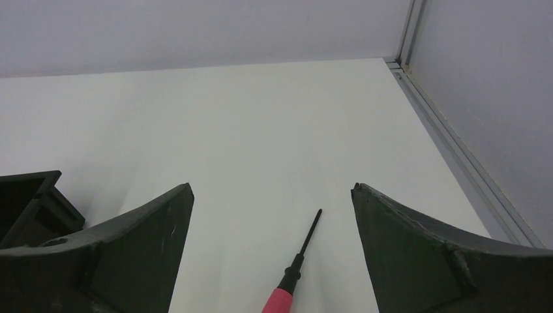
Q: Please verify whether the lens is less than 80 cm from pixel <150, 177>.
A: yes
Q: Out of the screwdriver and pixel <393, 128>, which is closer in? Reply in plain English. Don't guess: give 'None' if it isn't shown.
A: For the screwdriver versus pixel <393, 128>, closer to the camera is the screwdriver.
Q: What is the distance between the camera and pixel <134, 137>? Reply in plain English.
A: The camera is separated from pixel <134, 137> by 45.2 cm.
